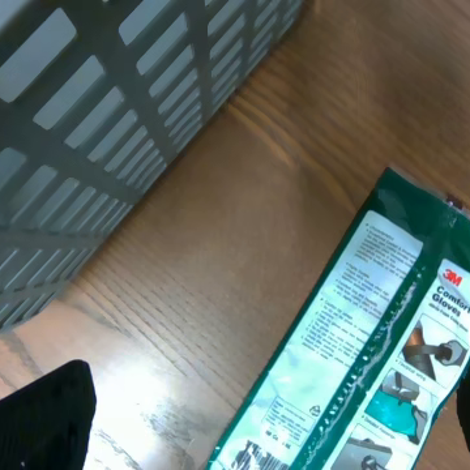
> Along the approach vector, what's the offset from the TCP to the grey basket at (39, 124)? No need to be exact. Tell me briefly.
Approx. 0.05 m.
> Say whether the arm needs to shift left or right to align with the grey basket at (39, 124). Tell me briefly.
left
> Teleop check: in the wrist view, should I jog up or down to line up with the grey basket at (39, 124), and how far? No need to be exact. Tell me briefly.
Target offset 0.05 m up.
